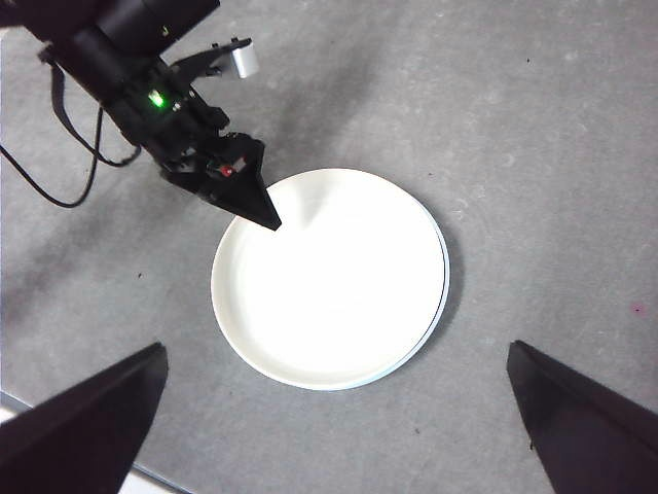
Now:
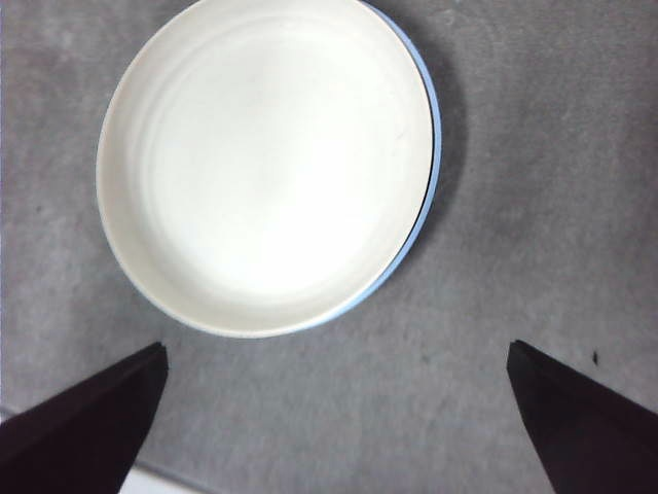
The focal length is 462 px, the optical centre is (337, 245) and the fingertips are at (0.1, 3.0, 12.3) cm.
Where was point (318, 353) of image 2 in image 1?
[338, 416]
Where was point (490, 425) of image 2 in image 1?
[457, 484]
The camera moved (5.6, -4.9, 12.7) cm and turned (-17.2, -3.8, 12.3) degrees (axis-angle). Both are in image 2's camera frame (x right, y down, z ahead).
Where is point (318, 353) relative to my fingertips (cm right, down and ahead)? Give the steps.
In image 1: (338, 416)
Lens distortion: small
Without the rotation = (338, 416) rotated by (17.2, 3.8, -12.3) degrees = (388, 264)
Parallax in y = 264 - 353 = -89 px
Pixels from centre = 264 - 245 = 19 px
Depth = (focal length * move down - pixels from centre * move ahead) / parallax = (462 * (-4.9) - 19 * 12.7) / (-89) = (-2263.8 - 241.3) / (-89) = -2505.1 / (-89) = 28.1 cm
Right of the camera = (x - centre x) * depth / focal length = (318 - 337) * 28.1 / 462 = -1.2 cm
Down from the camera = (y - centre y) * depth / focal length = (353 - 245) * 28.1 / 462 = 6.6 cm
Offset = (right, down, depth) - fingertips = (-1.2, 6.6, 28.1) - (0.1, 3.0, 12.3) = (-1.3, 3.6, 15.8) cm
Would the fingertips close on that exact spot? no
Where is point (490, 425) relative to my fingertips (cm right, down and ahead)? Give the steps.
In image 1: (457, 484)
Lens distortion: small
Without the rotation = (457, 484) rotated by (17.2, 3.8, -12.3) degrees = (509, 301)
Parallax in y = 301 - 425 = -124 px
Pixels from centre = 301 - 245 = 56 px
Depth = (focal length * move down - pixels from centre * move ahead) / parallax = (462 * (-4.9) - 56 * 12.7) / (-124) = (-2263.8 - 711.2) / (-124) = -2975 / (-124) = 24.0 cm
Right of the camera = (x - centre x) * depth / focal length = (490 - 337) * 24.0 / 462 = 7.9 cm
Down from the camera = (y - centre y) * depth / focal length = (425 - 245) * 24.0 / 462 = 9.4 cm
Offset = (right, down, depth) - fingertips = (7.9, 9.4, 24.0) - (0.1, 3.0, 12.3) = (7.8, 6.4, 11.7) cm
Would the fingertips close on that exact spot? no
